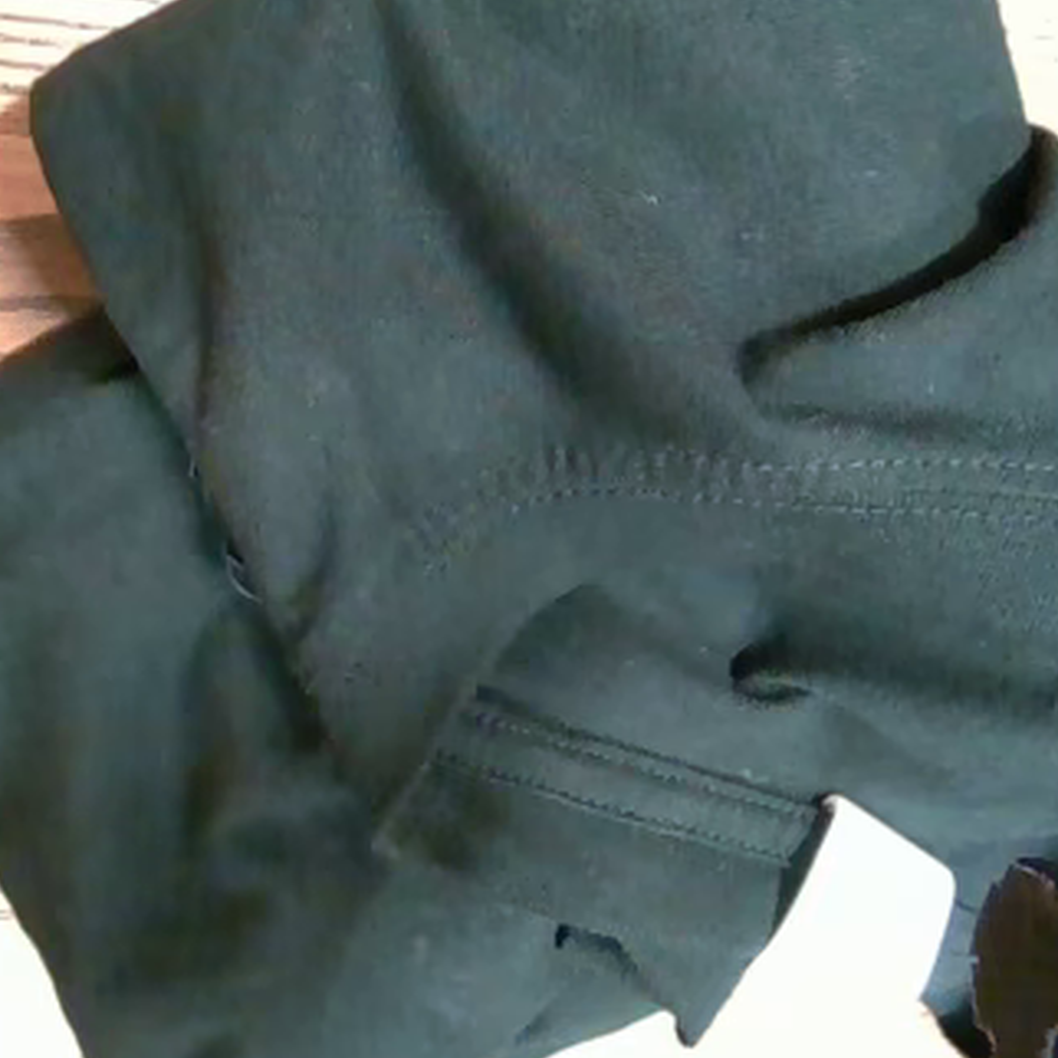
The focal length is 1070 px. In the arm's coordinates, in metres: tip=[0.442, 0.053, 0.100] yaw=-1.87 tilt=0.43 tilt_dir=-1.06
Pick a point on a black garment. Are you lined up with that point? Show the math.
Black garment: at (734, 497)
Spot straight below the gripper: (361, 715)
Offset right in the image ~ 0.048 m
Offset up in the image ~ 0.030 m
Image right, in the arm's axes = (cos(yaw), sin(yaw)) = (cos(-1.87), sin(-1.87)) = (-0.295, -0.956)
Image up, in the arm's axes = (-sin(yaw), cos(yaw)) = (0.956, -0.295)
Move = offset right * image right + offset up * image up = 0.048 * (-0.295, -0.956) + 0.030 * (0.956, -0.295) = (0.015, -0.055) m
New position = tip + move = (0.442, 0.053) + (0.015, -0.055) = (0.457, -0.002) m
Distance to move = sqrt(0.015**2 + (-0.055)**2) = 0.057 m
Lined up (within 0.02 m)? 0.057 >= 0.02, so no
